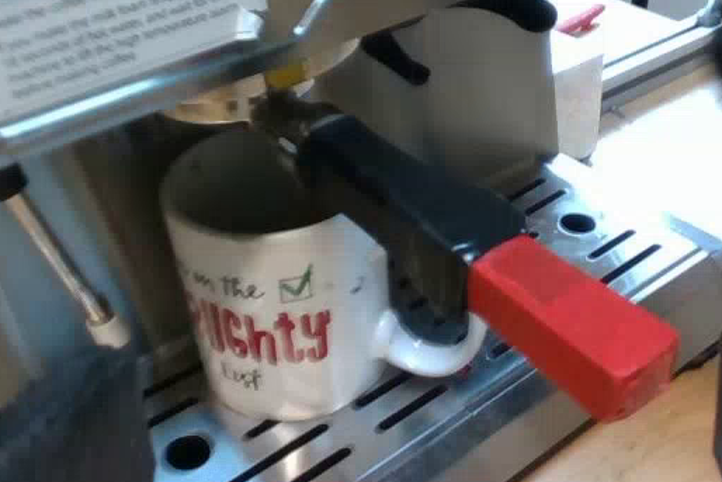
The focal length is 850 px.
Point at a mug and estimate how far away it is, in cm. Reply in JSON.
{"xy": [298, 329], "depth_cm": 30.6}
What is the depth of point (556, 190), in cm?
46.3
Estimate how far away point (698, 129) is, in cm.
61.9
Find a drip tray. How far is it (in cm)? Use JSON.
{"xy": [420, 448], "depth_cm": 33.0}
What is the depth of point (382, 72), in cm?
39.1
